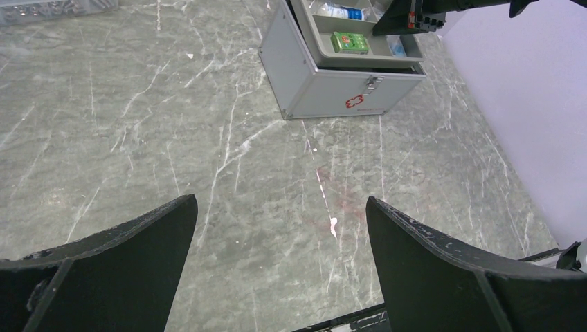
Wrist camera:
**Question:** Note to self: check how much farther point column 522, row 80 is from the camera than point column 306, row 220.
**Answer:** 0.344 m

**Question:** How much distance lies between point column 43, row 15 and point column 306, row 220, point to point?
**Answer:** 0.462 m

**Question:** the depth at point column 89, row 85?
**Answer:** 0.396 m

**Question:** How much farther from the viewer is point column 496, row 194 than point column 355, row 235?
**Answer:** 0.213 m

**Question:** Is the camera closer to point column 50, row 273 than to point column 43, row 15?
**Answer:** Yes

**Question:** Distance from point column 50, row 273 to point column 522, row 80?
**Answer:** 1.010 m

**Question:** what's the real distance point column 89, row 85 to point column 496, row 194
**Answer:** 0.809 m

